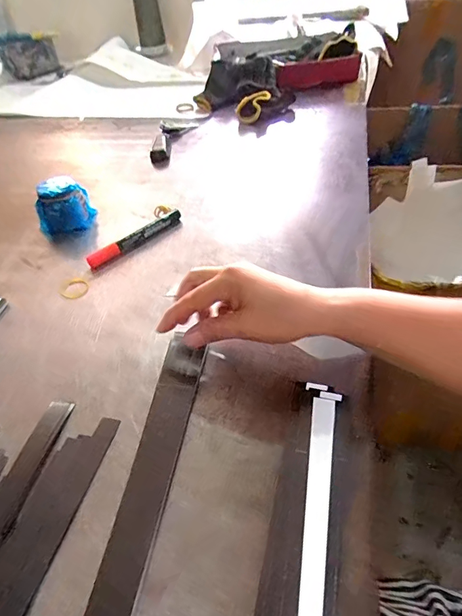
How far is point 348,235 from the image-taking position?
51.6 centimetres

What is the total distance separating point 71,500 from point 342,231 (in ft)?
1.333

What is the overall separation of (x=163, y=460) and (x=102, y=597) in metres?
0.092

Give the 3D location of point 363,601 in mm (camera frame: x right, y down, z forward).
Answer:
(79, 174, 251)

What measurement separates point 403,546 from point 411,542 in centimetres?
2.4

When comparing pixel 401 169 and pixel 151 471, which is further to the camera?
pixel 401 169

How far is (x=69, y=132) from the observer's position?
0.846 metres

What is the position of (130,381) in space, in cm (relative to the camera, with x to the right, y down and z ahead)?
(-8.8, 6.4, 37.0)

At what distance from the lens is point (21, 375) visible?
389 millimetres

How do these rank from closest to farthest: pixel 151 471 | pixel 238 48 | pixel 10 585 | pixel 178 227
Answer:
1. pixel 10 585
2. pixel 151 471
3. pixel 178 227
4. pixel 238 48

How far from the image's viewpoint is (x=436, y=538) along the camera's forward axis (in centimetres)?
100.2

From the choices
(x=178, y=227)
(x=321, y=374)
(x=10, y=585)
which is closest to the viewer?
(x=10, y=585)

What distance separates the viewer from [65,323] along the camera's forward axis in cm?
43.5

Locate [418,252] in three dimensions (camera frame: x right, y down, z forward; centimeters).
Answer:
(55.3, -16.4, 124.6)

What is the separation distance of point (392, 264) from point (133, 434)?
3.703 feet

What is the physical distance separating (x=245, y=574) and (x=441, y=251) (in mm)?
1196

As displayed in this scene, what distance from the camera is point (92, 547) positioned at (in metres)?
0.276

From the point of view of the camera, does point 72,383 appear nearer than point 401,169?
Yes

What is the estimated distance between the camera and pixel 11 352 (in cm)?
41.2

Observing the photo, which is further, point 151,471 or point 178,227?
point 178,227

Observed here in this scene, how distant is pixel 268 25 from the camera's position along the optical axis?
4.877 ft

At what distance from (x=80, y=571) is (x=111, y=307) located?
24.5cm

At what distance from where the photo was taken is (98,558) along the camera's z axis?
270 mm
